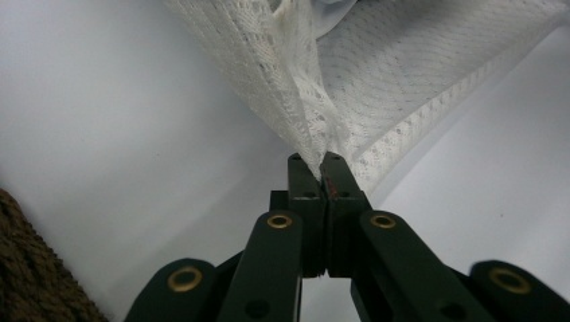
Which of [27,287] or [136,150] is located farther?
[136,150]

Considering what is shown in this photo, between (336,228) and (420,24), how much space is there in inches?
6.07

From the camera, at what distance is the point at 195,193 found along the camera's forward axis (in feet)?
0.433

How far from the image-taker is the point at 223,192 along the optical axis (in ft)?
0.439

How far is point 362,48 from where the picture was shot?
158mm

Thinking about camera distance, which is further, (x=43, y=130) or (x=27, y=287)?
(x=43, y=130)

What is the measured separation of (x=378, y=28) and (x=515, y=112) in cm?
9.4

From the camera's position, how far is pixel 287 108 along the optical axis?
9.2 centimetres

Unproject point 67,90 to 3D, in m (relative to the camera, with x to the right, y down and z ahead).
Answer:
(-0.103, -0.034, 0.137)

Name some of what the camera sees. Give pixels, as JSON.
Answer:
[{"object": "white mesh laundry bag", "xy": [405, 81]}]

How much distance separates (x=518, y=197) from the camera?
6.01 inches

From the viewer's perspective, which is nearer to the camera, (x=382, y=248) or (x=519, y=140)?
(x=382, y=248)

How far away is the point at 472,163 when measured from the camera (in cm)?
15.6

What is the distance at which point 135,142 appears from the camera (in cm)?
13.5

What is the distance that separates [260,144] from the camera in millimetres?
143

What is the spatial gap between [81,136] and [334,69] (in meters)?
0.124

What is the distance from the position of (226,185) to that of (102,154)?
0.057 m

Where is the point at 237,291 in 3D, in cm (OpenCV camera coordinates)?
(-0.8, 2.3, 5.1)
